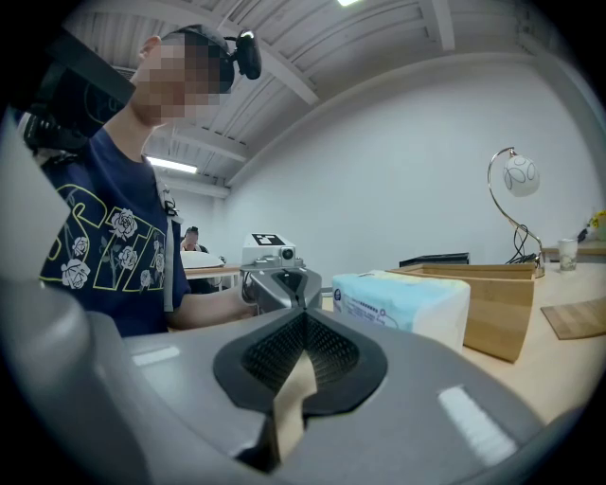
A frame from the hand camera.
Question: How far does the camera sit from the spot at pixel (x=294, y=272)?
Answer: 19.7 cm

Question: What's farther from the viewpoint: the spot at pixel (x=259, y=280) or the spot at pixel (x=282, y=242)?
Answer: the spot at pixel (x=282, y=242)

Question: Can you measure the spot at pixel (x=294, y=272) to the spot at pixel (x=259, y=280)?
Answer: 5.4 cm

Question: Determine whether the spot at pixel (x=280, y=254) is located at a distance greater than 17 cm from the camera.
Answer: yes

